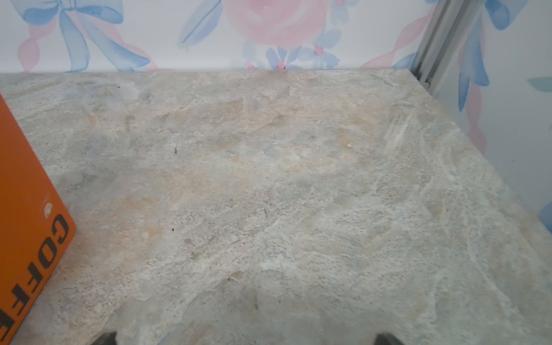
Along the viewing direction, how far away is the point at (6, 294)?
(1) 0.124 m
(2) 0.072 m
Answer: 1
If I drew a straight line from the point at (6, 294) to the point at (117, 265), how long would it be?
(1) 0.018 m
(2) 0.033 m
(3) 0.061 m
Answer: 3
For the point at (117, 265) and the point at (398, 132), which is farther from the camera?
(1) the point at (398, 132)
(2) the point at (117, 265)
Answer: 1
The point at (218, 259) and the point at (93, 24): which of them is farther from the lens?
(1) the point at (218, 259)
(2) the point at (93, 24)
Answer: 2
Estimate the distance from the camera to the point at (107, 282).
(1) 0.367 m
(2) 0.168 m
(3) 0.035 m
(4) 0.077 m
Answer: 2
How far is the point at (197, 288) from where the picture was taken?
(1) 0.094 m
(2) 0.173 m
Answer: 2
